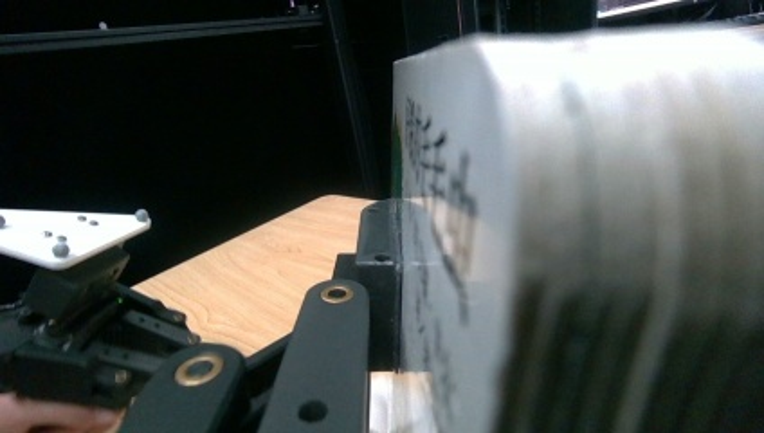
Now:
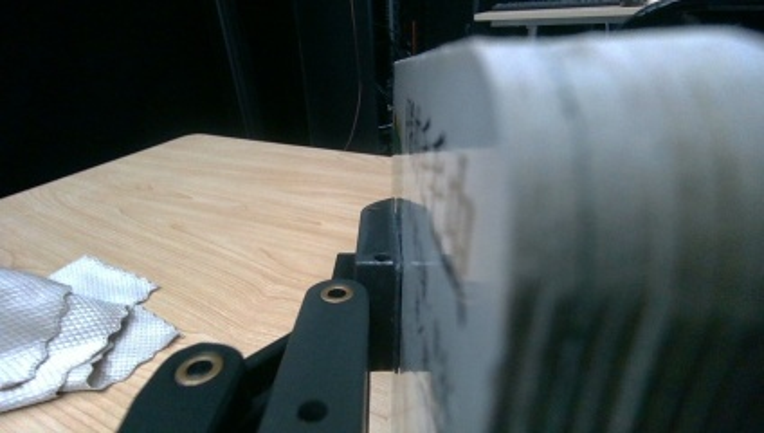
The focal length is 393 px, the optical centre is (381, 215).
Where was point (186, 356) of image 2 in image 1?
on the gripper
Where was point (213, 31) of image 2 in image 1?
[338, 94]
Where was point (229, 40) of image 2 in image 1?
[351, 101]
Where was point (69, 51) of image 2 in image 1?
[230, 125]
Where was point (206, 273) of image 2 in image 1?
hidden
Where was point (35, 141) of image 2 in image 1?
[204, 199]
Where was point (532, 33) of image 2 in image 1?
hidden
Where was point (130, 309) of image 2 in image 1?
hidden
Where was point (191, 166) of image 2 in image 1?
[330, 229]
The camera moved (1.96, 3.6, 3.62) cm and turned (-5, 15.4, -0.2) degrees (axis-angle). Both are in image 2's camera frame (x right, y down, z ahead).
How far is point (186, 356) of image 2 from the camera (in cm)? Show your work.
Same point in image 1: it moves with the camera, so can't triangulate
Depth ≈ 6.5 cm
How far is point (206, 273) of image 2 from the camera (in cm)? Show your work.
Same point in image 1: hidden, so can't triangulate
Depth ≈ 31.4 cm
